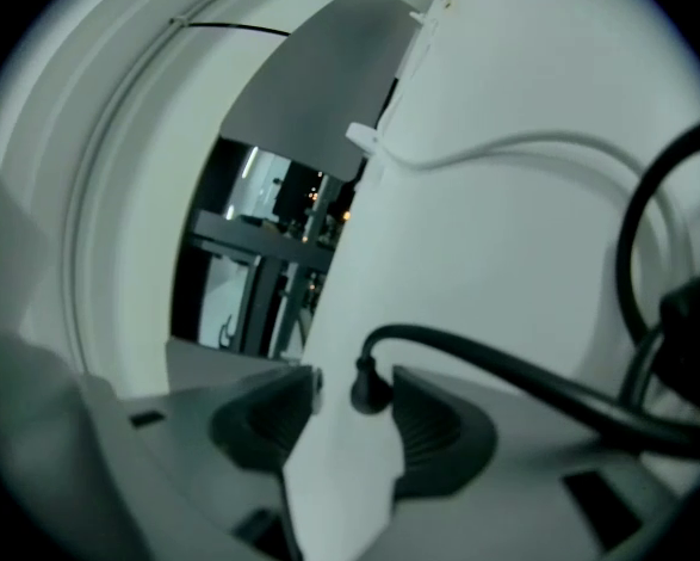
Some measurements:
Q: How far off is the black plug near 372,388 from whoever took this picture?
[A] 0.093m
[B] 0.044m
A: A
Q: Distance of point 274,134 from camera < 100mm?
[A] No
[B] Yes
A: A
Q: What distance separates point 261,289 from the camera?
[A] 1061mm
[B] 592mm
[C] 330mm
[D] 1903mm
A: B
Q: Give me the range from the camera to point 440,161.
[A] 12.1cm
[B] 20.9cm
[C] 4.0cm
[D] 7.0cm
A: A
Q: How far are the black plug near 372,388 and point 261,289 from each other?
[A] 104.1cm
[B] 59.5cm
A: B
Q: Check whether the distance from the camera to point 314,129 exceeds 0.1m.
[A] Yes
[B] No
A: A
